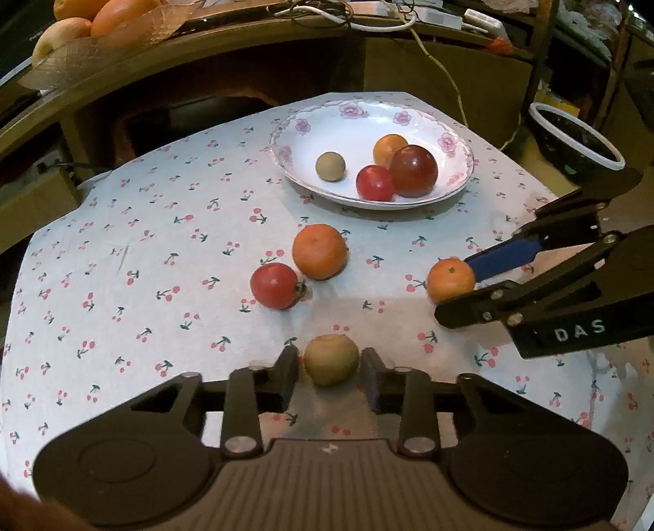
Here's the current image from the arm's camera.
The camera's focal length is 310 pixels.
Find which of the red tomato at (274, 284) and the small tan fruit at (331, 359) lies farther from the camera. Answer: red tomato
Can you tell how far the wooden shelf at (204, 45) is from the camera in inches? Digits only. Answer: 9.0
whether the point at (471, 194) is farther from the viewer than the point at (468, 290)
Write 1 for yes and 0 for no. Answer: 1
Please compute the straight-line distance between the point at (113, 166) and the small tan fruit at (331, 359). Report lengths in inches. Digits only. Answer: 14.9
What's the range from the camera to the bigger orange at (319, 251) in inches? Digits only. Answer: 7.1
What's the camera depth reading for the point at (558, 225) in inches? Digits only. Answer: 5.2
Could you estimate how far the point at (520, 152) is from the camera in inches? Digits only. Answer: 22.1
